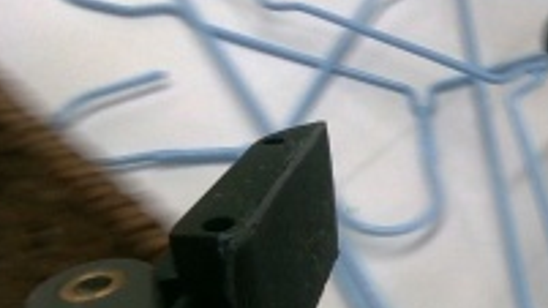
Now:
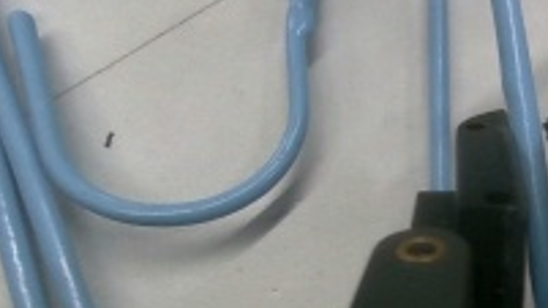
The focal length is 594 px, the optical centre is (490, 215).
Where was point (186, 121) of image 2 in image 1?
[380, 199]
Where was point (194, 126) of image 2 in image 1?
[384, 201]
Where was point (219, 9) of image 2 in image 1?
[386, 151]
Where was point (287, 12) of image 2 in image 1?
[418, 149]
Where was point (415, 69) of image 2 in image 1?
[481, 170]
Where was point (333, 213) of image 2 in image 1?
[453, 233]
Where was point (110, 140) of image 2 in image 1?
[349, 209]
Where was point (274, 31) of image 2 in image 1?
[412, 158]
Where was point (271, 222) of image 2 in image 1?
[426, 238]
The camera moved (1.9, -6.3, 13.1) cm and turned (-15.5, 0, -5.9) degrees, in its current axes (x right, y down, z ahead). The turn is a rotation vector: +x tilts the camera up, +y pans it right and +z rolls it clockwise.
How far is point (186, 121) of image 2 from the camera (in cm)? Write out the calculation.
Same point in image 1: (380, 199)
Lens distortion: small
Corrected for the turn = (380, 199) rotated by (15.5, 0, 5.9) degrees = (386, 21)
Shift in x = 386 - 186 = 200 px
Pixels from centre = 386 - 490 = -104 px
Depth = (focal length * move right - pixels from centre * move ahead) / shift = (594 * 1.9 - (-104) * 13.1) / 200 = (1128.6 - (-1362.4)) / 200 = 2491 / 200 = 12.5 cm
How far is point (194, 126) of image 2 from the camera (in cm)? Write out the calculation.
Same point in image 1: (384, 201)
Lens distortion: small
Corrected for the turn = (384, 201) rotated by (15.5, 0, 5.9) degrees = (390, 24)
Shift in x = 390 - 194 = 196 px
Pixels from centre = 390 - 490 = -100 px
Depth = (focal length * move right - pixels from centre * move ahead) / shift = (594 * 1.9 - (-100) * 13.1) / 196 = (1128.6 - (-1310)) / 196 = 2438.6 / 196 = 12.4 cm
